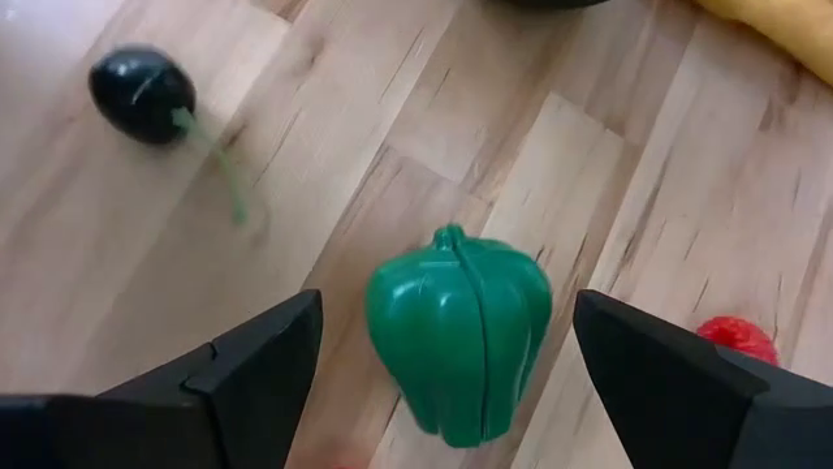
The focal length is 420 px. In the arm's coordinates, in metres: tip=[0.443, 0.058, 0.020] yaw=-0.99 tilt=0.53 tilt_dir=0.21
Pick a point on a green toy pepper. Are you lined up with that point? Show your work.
Green toy pepper: pixel (458, 331)
Spot straight below the gripper: (458, 311)
Gap right in the picture ≈ -0.003 m
Gap up in the picture ≈ -0.004 m
Picture right, in the arm's axes = (cos(yaw), sin(yaw)) = (cos(-0.99), sin(-0.99)) = (0.549, -0.836)
Picture up, in the arm's axes = (-sin(yaw), cos(yaw)) = (0.836, 0.549)
Move = gap right × picture right + gap up × picture up = -0.003 × (0.549, -0.836) + (-0.004) × (0.836, 0.549) = (-0.005, 0.000) m
New position = tip + move = (0.443, 0.058) + (-0.005, 0.000) = (0.438, 0.058) m
Length of the move = √((-0.005)² + 0.000²) = 0.005 m
Lined up (within 0.02 m)? 0.005 < 0.02, so yes
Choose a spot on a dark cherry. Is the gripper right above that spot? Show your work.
Dark cherry: pixel (141, 91)
Spot straight below the gripper: (458, 311)
Gap right in the picture ≈ -0.082 m
Gap up in the picture ≈ 0.056 m
Picture right, in the arm's axes = (cos(yaw), sin(yaw)) = (cos(-0.99), sin(-0.99)) = (0.549, -0.836)
Picture up, in the arm's axes = (-sin(yaw), cos(yaw)) = (0.836, 0.549)
Move = gap right × picture right + gap up × picture up = -0.082 × (0.549, -0.836) + 0.056 × (0.836, 0.549) = (0.002, 0.099) m
New position = tip + move = (0.443, 0.058) + (0.002, 0.099) = (0.445, 0.157) m
Length of the move = √(0.002² + 0.099²) = 0.099 m
Lined up (within 0.02 m)? 0.099 ≥ 0.02, so no
